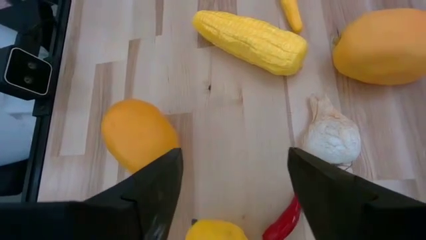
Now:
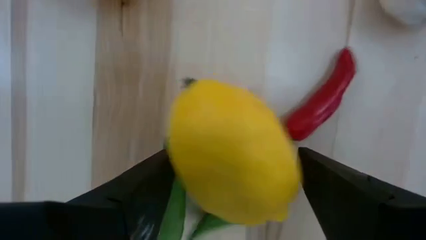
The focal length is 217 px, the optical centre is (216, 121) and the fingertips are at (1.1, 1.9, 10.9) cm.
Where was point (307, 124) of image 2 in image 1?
[276, 237]
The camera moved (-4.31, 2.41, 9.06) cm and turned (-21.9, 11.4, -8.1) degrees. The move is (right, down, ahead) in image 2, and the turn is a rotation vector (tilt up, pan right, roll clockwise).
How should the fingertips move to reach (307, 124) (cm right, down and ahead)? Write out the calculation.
Match in image 1: (276, 237)
Lens distortion: small
Without the rotation = (276, 237) rotated by (21.9, -11.4, 8.1) degrees = (218, 146)
Shift in x = 218 - 307 = -89 px
Pixels from centre = 218 - 216 = 2 px
Depth = (focal length × move right - pixels from centre × move ahead) / shift = (217 × (-4.31) - 2 × 9.06) / (-89) = (-935.27 - 18.12) / (-89) = -953.39 / (-89) = 10.7 cm
Right of the camera = (x - centre x) × depth / focal length = (307 - 216) × 10.7 / 217 = 4.5 cm
Down from the camera = (y - centre y) × depth / focal length = (124 - 121) × 10.7 / 217 = 0.1 cm
Offset = (right, down, depth) - fingertips = (4.5, 0.1, 10.7) - (1.1, 1.9, 10.9) = (3.4, -1.8, -0.2) cm
Is that point where the fingertips would close? maybe
